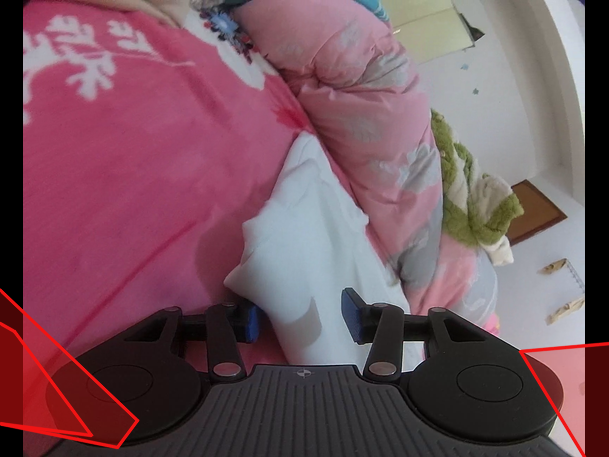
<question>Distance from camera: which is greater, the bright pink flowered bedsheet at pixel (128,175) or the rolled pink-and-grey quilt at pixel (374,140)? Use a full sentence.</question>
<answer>Comparing the rolled pink-and-grey quilt at pixel (374,140) and the bright pink flowered bedsheet at pixel (128,175), the more distant object is the rolled pink-and-grey quilt.</answer>
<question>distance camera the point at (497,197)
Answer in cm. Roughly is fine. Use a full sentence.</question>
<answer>Seen from the camera, the point at (497,197) lies at a depth of 43 centimetres.</answer>
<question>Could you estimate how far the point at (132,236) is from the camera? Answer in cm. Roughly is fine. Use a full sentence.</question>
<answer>The photo places the point at (132,236) at a depth of 9 centimetres.</answer>
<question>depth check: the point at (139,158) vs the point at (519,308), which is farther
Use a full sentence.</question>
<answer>Of the point at (139,158) and the point at (519,308), the more distant from the viewpoint is the point at (519,308).</answer>
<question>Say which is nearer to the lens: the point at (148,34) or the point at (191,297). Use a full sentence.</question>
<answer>Of the point at (191,297) and the point at (148,34), the one nearer the lens is the point at (191,297).</answer>
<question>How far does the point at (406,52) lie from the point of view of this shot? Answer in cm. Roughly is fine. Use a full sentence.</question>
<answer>Seen from the camera, the point at (406,52) lies at a depth of 37 centimetres.</answer>
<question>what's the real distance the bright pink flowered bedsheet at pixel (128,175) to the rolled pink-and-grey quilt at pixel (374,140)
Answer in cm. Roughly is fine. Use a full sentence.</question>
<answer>From the bright pink flowered bedsheet at pixel (128,175) to the rolled pink-and-grey quilt at pixel (374,140) it is 37 centimetres.</answer>
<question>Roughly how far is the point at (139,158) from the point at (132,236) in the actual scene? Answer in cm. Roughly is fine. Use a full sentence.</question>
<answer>The distance from the point at (139,158) to the point at (132,236) is 4 centimetres.</answer>
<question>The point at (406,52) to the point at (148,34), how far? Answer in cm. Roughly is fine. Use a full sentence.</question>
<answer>The point at (406,52) and the point at (148,34) sit about 42 centimetres from each other.</answer>
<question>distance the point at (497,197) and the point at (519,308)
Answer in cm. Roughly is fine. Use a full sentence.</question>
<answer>Measured point to point, the point at (497,197) and the point at (519,308) are 158 centimetres apart.</answer>
